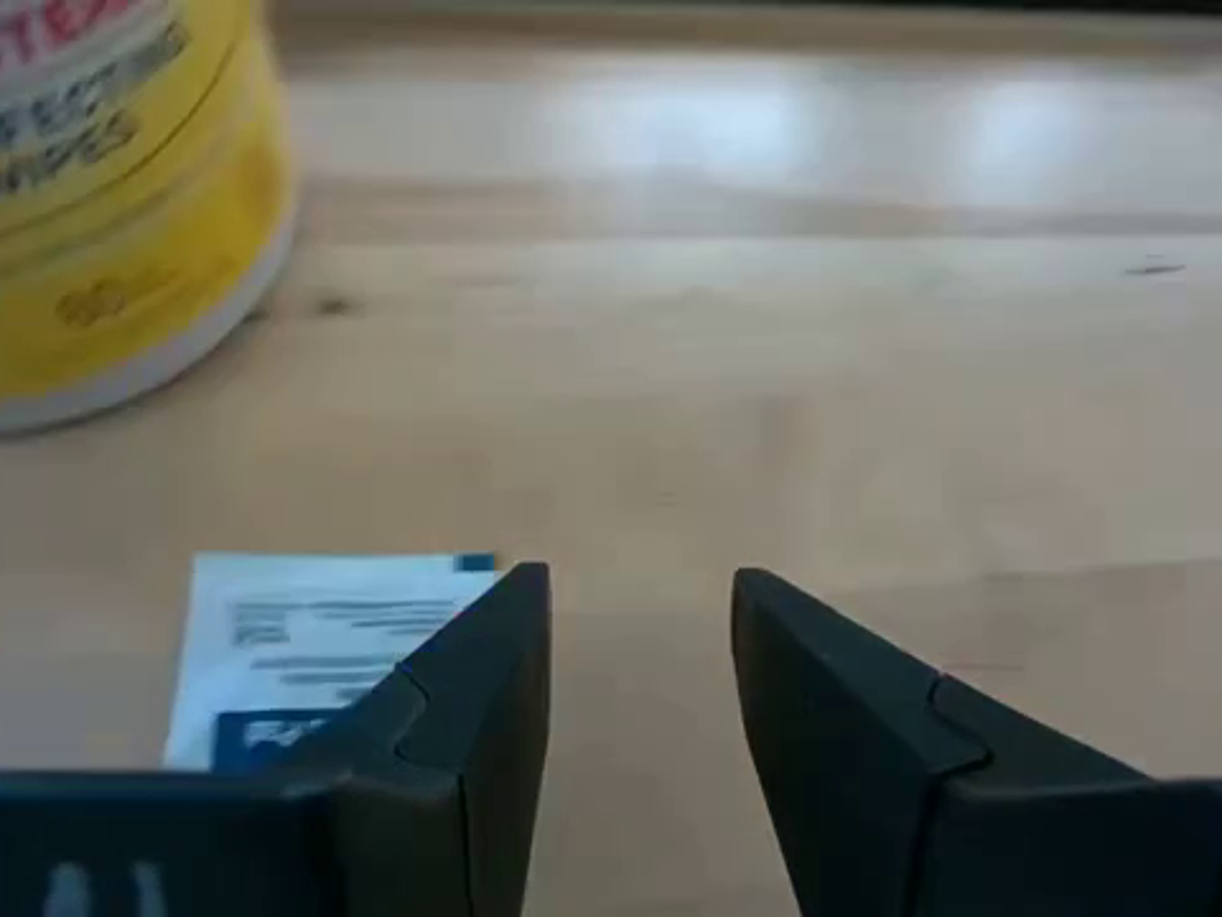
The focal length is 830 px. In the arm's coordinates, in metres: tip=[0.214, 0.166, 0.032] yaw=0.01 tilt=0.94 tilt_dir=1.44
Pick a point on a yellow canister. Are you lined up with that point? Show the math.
Yellow canister: at (29, 166)
Spot straight below the gripper: (604, 692)
Offset right in the image ≈ -0.090 m
Offset up in the image ≈ 0.053 m
Image right, in the arm's axes = (cos(yaw), sin(yaw)) = (cos(0.01), sin(0.01)) = (1.000, 0.010)
Image up, in the arm's axes = (-sin(yaw), cos(yaw)) = (-0.010, 1.000)
Move = offset right × image right + offset up × image up = -0.090 × (1.000, 0.010) + 0.053 × (-0.010, 1.000) = (-0.091, 0.052) m
New position = tip + move = (0.214, 0.166) + (-0.091, 0.052) = (0.123, 0.218) m
Length of the move = √((-0.091)² + 0.052²) = 0.105 m
Lined up (within 0.02 m)? 0.105 ≥ 0.02, so no
